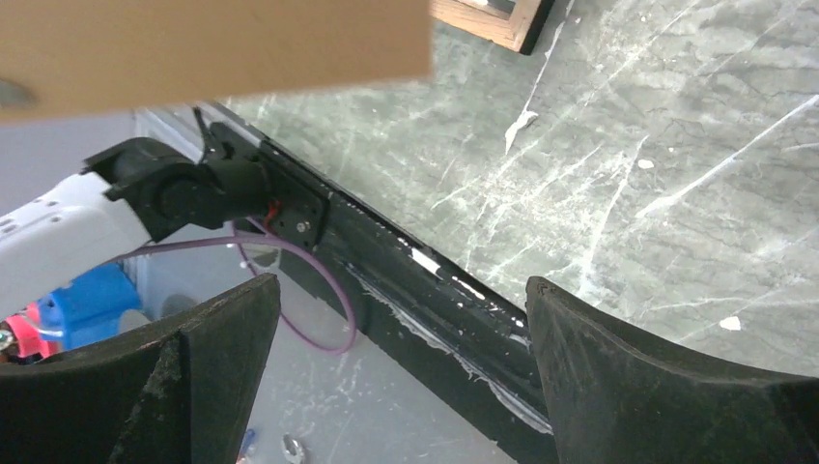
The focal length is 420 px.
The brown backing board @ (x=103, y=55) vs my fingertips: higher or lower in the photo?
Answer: higher
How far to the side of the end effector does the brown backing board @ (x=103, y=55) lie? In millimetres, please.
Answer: left by 107 mm
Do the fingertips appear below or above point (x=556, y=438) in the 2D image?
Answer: above
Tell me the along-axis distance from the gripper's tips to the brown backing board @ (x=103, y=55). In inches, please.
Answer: approximately 2.4 in
